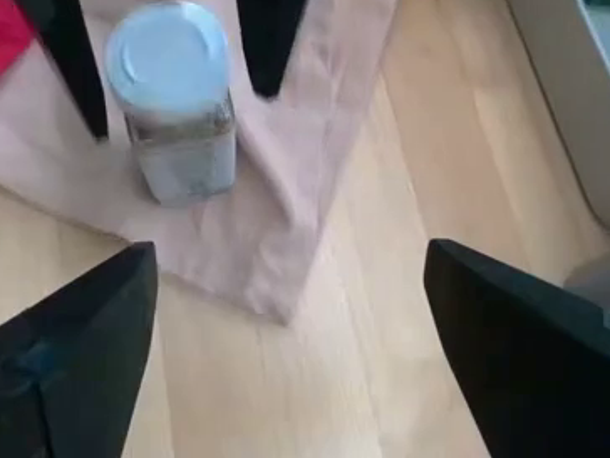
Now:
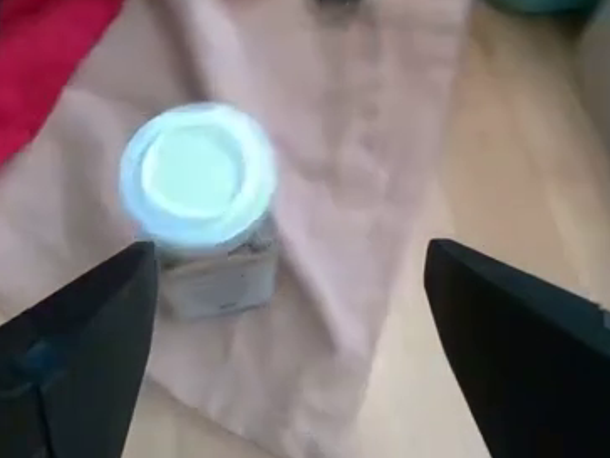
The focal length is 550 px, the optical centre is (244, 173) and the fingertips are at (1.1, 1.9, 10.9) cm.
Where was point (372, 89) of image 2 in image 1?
[327, 7]
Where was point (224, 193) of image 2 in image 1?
[189, 69]
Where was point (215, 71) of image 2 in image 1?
out of view
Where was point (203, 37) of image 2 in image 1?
out of view
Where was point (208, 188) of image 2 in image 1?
[177, 67]
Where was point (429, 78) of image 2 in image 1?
out of view
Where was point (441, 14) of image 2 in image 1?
out of view
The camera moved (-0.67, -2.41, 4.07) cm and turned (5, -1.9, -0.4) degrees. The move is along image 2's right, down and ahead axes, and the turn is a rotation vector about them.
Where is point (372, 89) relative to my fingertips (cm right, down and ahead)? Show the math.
Match in image 1: (327, 7)
Lens distortion: small
Corrected for the turn = (327, 7) rotated by (-5, 1.9, 0.4) degrees = (345, 58)
Disparity in y = 58 - 89 = -31 px
Pixels from centre = 58 - 173 = -115 px
Depth = (focal length * move down - pixels from centre * move ahead) / disparity = (550 * (-2.41) - (-115) * 4.07) / (-31) = (-1325.5 - (-468.05)) / (-31) = -857.45 / (-31) = 27.7 cm
Right of the camera = (x - centre x) * depth / focal length = (372 - 244) * 27.7 / 550 = 6.4 cm
Down from the camera = (y - centre y) * depth / focal length = (89 - 173) * 27.7 / 550 = -4.2 cm
Offset = (right, down, depth) - fingertips = (6.4, -4.2, 27.7) - (1.1, 1.9, 10.9) = (5.3, -6.1, 16.8) cm
Is that point where the fingertips would close? no
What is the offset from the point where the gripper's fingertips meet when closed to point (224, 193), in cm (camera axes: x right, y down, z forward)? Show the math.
Match in image 1: (189, 69)
Lens distortion: small
Corrected for the turn = (189, 69) rotated by (-5, 1.9, 0.4) degrees = (208, 118)
Disparity in y = 118 - 193 = -75 px
Pixels from centre = 118 - 173 = -55 px
Depth = (focal length * move down - pixels from centre * move ahead) / disparity = (550 * (-2.41) - (-55) * 4.07) / (-75) = (-1325.5 - (-223.85)) / (-75) = -1101.65 / (-75) = 14.7 cm
Right of the camera = (x - centre x) * depth / focal length = (224 - 244) * 14.7 / 550 = -0.5 cm
Down from the camera = (y - centre y) * depth / focal length = (193 - 173) * 14.7 / 550 = 0.5 cm
Offset = (right, down, depth) - fingertips = (-0.5, 0.5, 14.7) - (1.1, 1.9, 10.9) = (-1.6, -1.4, 3.8) cm
Is that point where the fingertips would close? no
